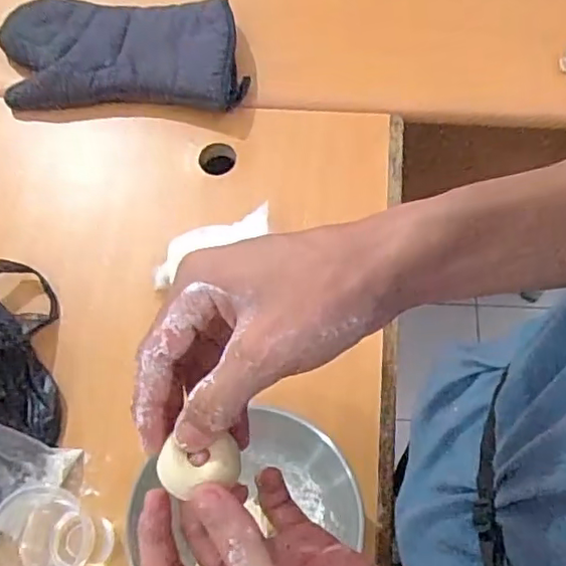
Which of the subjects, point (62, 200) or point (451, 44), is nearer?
point (62, 200)

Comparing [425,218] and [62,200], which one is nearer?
[425,218]

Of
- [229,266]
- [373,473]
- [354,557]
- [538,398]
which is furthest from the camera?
[373,473]

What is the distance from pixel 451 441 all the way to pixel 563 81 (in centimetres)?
63.7

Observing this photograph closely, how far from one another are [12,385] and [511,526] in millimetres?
529

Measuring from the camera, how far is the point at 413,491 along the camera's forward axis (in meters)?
0.512

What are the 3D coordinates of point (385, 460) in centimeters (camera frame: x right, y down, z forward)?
(11.2, 19.5, 64.0)

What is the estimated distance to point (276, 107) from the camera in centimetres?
84.7

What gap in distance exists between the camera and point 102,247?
83.7cm

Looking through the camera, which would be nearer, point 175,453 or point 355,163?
point 175,453

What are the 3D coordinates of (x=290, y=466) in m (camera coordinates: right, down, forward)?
(0.008, 0.198, 0.628)

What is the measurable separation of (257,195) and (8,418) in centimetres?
42.1

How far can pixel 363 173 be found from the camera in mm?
830

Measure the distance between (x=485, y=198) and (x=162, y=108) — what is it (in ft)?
2.099

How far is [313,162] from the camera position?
0.836 meters

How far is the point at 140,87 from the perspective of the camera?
0.842m

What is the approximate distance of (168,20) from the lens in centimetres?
85.7

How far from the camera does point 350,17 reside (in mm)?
921

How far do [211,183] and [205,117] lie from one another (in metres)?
0.087

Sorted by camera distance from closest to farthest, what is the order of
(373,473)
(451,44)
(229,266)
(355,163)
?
(229,266), (373,473), (355,163), (451,44)

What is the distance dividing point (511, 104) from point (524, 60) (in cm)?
10.6

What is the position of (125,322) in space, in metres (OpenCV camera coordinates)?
(-0.216, 0.055, 0.820)

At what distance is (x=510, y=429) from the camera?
35.9 cm
